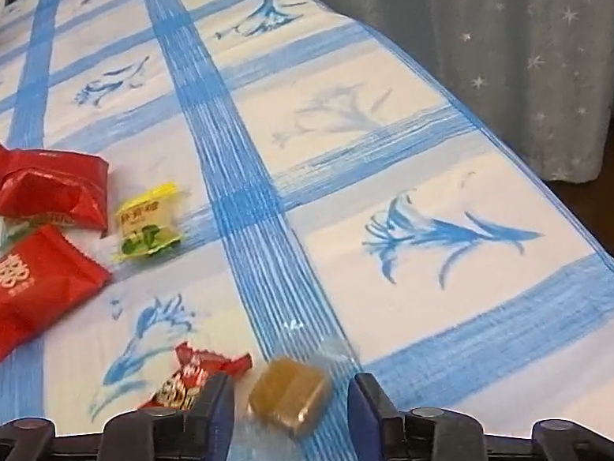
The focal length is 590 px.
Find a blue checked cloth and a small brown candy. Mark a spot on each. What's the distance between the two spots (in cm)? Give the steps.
Blue checked cloth: pixel (448, 205), depth ≈ 22.6 cm
Small brown candy: pixel (290, 395), depth ≈ 17.6 cm
Offset across the image ≈ 8.7 cm
Depth offset = 22.6 - 17.6 = 5.0 cm
Straight-line distance = sqrt(offset across the image^2 + depth offset^2) = sqrt(8.7^2 + 5.0^2) = 10.0 cm
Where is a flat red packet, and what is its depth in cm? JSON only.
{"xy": [28, 290], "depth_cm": 22.6}
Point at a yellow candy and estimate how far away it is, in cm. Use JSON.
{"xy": [148, 225], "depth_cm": 24.9}
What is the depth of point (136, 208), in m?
0.258
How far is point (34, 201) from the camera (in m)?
0.259
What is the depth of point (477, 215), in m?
0.218
